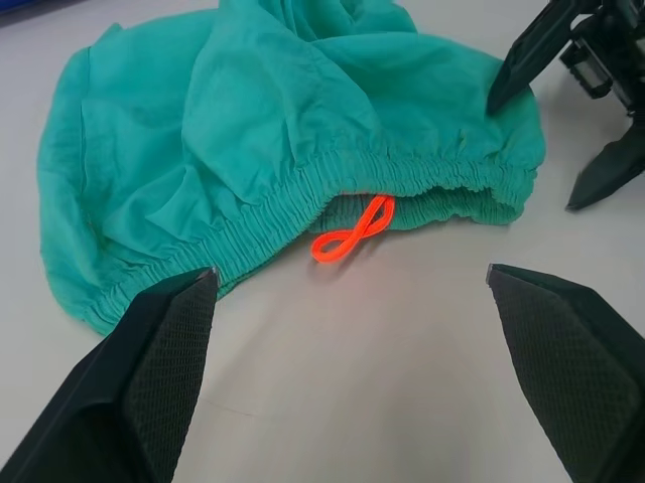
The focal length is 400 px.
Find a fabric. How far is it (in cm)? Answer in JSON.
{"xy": [212, 135], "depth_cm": 18.4}
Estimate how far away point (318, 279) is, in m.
0.200
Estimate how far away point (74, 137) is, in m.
0.209
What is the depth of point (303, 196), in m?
0.179
